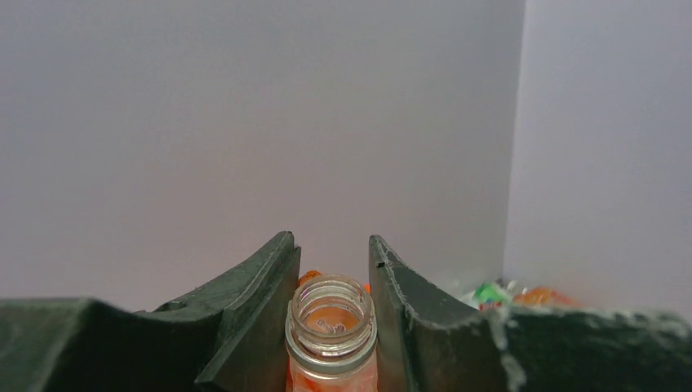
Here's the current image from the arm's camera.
**Question:** Check whether the distance from the camera to the surface at column 291, row 301 is below 8.5 centimetres. True or false?
**Answer:** false

**Question:** Estimate how far the surface at column 219, row 66 lies from the surface at column 334, row 223 in the physical scene. Tell me briefly.
**Answer:** Approximately 37.2 centimetres.

**Question:** quick check: the surface at column 140, row 128 or the surface at column 540, row 158 closer to cam? Tell me briefly.
**Answer:** The surface at column 140, row 128 is the nearer one.

**Question:** Can you tell how far the surface at column 219, row 66 is from the camera? Tell me briefly.
**Answer:** 56.6 centimetres or so.

**Question:** I'd like the distance from the camera to the surface at column 426, row 247. Tell me briefly.
**Answer:** Roughly 89.4 centimetres from the viewpoint.

**Question:** Where along the depth axis is the surface at column 503, row 127, counting from the camera? Tell me briefly.
**Answer:** About 87.9 centimetres from the camera.

